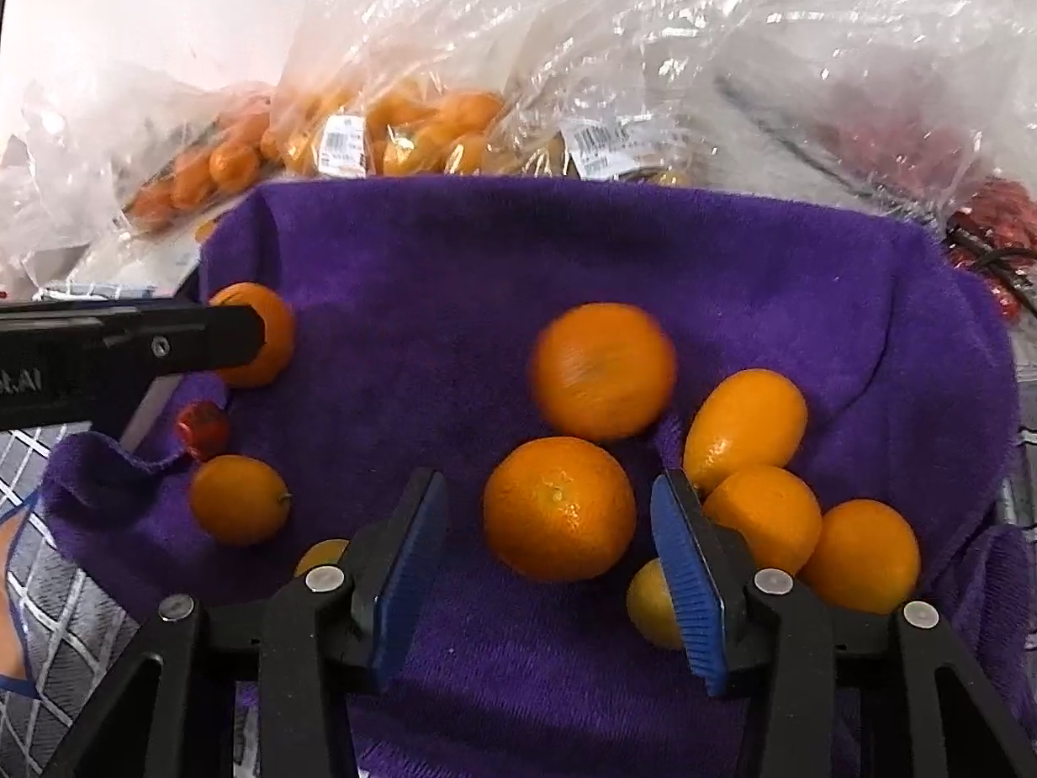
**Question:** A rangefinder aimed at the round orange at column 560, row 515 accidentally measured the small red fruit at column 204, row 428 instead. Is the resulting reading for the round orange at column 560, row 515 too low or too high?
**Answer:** Too high.

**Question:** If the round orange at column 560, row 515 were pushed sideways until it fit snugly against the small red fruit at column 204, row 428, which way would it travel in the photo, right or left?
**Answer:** Left.

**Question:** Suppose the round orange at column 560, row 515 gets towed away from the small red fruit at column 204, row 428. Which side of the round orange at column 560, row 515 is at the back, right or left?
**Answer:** Left.

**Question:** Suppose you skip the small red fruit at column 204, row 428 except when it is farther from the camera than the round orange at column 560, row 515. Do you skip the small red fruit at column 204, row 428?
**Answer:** No.

